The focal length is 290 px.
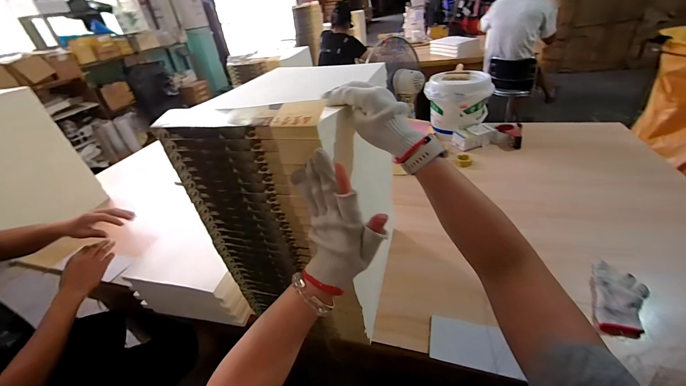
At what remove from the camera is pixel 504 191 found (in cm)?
122.3

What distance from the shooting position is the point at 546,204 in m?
1.099

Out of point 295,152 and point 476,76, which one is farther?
point 476,76

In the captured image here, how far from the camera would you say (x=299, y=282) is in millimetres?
354

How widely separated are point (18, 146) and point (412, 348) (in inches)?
53.19

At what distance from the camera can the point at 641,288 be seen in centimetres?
62.4

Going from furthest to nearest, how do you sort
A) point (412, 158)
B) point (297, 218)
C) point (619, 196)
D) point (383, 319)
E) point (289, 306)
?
1. point (619, 196)
2. point (383, 319)
3. point (297, 218)
4. point (412, 158)
5. point (289, 306)

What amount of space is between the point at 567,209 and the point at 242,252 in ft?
3.654

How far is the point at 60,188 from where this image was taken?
1049 mm

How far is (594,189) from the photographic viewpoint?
0.970 m

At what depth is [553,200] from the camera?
42.48 inches

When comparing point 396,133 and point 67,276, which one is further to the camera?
point 67,276

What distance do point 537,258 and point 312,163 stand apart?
0.294 m

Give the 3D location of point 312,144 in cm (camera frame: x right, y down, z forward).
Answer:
(-3.5, -5.6, 33.6)

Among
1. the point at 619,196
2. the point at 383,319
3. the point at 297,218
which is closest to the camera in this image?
the point at 297,218

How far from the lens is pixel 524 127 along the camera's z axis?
121.3 centimetres

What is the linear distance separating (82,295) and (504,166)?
4.770ft

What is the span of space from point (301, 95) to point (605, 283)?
0.754 m

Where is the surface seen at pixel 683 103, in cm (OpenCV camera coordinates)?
(174.7, -45.9, 147.6)

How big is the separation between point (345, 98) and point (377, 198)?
0.617 m

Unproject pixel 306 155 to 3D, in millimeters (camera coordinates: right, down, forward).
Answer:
(-44, -45, 347)

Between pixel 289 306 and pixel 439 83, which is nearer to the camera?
pixel 289 306

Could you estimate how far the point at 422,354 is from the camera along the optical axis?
1.886 feet
